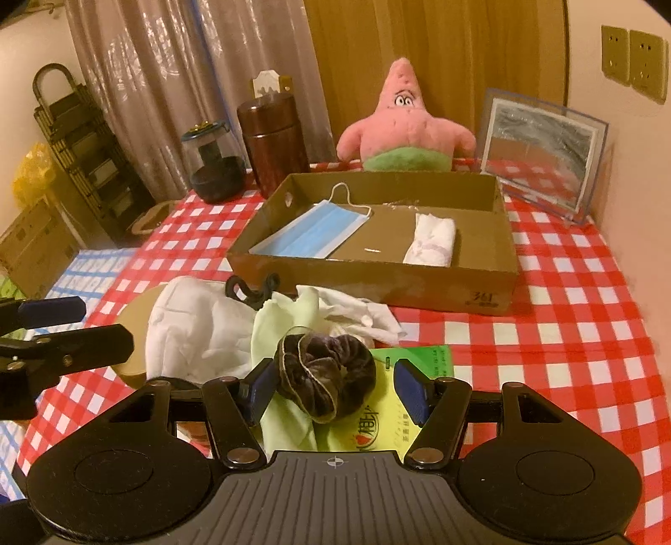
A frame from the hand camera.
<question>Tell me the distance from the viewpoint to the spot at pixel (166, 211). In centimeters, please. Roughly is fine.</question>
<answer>~189 cm</answer>
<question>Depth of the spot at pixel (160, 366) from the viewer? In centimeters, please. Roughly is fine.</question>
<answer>~17 cm</answer>
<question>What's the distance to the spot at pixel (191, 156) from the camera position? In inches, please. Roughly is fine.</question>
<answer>~22 in</answer>
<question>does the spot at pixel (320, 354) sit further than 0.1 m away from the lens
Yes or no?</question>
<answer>yes</answer>
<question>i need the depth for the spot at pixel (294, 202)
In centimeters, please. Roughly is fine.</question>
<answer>~52 cm</answer>
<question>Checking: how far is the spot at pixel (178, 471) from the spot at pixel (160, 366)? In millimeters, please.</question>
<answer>~150 mm</answer>
